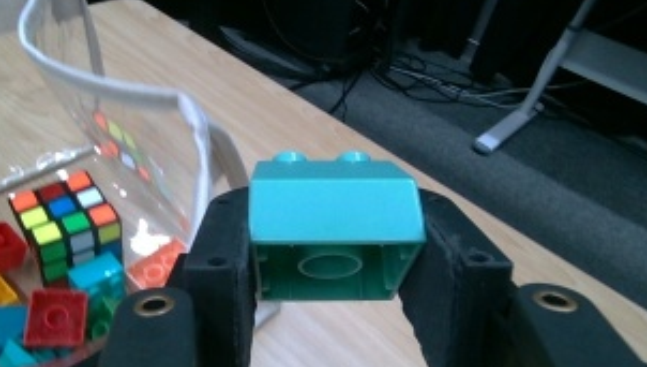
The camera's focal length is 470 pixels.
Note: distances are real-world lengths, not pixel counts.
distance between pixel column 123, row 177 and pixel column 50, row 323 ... 17.7 centimetres
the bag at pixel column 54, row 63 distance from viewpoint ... 19.5 centimetres
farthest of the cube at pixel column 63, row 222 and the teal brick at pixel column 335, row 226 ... The cube
